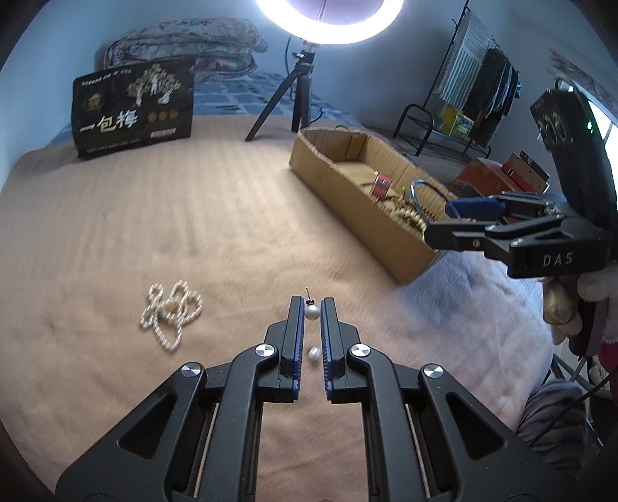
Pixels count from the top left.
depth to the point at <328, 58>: 1.35 meters.
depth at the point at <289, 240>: 0.26 meters.
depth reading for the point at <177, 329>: 0.16 meters.
